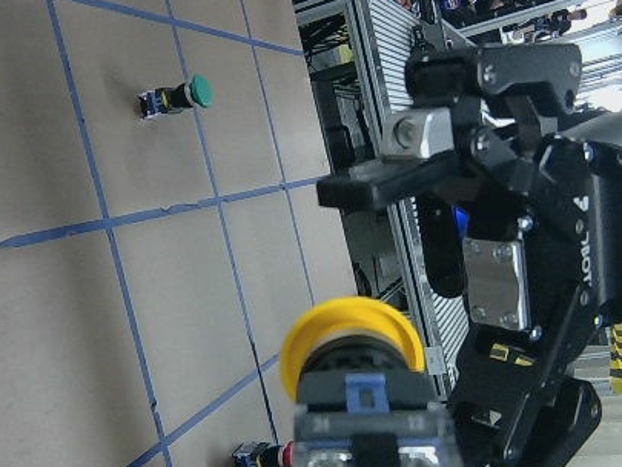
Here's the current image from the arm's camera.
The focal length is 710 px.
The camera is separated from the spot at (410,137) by 7.9 in.
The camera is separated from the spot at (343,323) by 7.2 in.
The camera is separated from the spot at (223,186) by 38.5 in.
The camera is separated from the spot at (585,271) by 9.6 in.
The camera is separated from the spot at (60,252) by 26.0 in.
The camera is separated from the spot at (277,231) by 43.7 in.
